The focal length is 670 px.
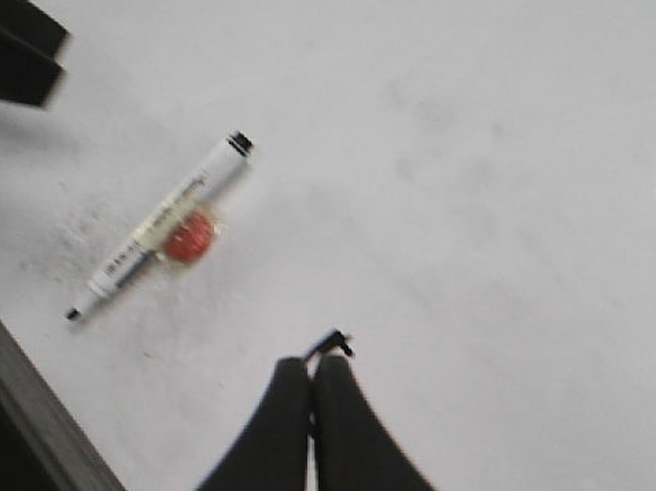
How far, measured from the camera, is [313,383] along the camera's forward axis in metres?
0.101

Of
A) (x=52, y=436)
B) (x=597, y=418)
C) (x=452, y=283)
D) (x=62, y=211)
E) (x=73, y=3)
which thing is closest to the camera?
(x=597, y=418)

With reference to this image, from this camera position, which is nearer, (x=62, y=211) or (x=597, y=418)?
(x=597, y=418)

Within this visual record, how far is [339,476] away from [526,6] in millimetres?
344

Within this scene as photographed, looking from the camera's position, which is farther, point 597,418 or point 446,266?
point 446,266

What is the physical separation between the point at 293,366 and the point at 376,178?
0.865 ft

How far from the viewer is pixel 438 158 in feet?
1.158

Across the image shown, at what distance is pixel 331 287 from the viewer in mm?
349

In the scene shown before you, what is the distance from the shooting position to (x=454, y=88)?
1.190 feet

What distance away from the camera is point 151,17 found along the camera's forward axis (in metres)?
0.455

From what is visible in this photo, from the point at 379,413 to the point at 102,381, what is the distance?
0.516 feet

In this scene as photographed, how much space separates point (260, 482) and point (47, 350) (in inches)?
13.87

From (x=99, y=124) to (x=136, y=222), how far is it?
0.083m

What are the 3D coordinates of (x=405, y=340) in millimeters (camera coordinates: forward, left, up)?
(328, -38, -46)

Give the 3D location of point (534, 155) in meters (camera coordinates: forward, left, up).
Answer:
(0.337, -0.103, 0.045)

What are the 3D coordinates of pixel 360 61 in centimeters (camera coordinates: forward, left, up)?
(38.8, -1.9, 10.8)

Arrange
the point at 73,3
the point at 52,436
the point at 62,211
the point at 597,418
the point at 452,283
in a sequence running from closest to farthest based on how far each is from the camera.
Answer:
the point at 597,418
the point at 452,283
the point at 52,436
the point at 62,211
the point at 73,3

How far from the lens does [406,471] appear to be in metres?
0.079

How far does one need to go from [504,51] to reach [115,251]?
24.9 cm

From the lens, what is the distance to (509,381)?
1.009 feet

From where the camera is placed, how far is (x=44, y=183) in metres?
0.436

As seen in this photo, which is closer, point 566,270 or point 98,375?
point 566,270

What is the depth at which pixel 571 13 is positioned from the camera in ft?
1.164
